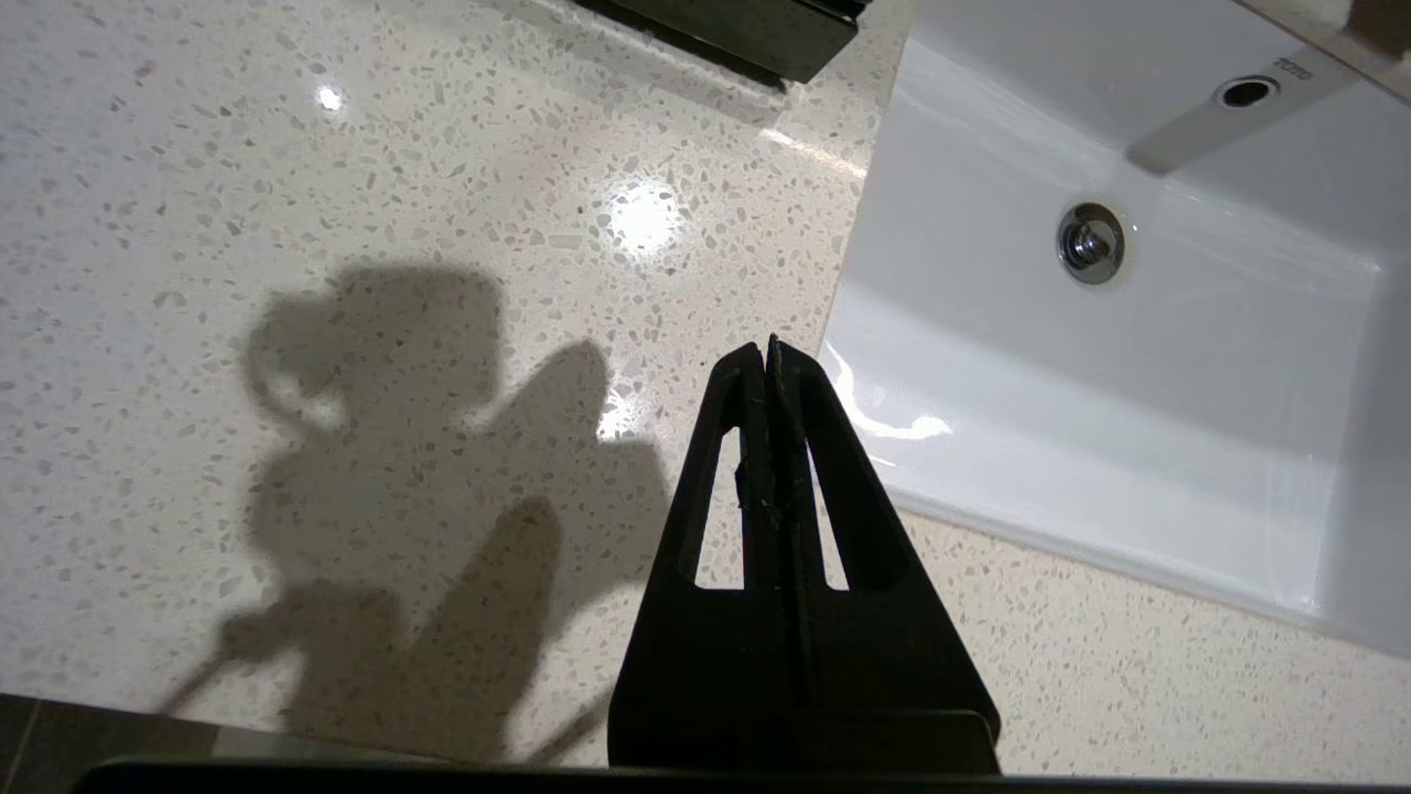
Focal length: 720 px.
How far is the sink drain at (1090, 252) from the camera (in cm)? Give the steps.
Physical span: about 5.7 cm
Edges: (1090, 203), (1090, 283)
Span in pixels = 283 - 203 = 80 px
Depth = focal length * physical span / span in pixels = 720 * 5.7 / 80 = 51.3 cm
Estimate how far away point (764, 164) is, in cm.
28.2
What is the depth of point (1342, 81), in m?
0.389
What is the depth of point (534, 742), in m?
0.257
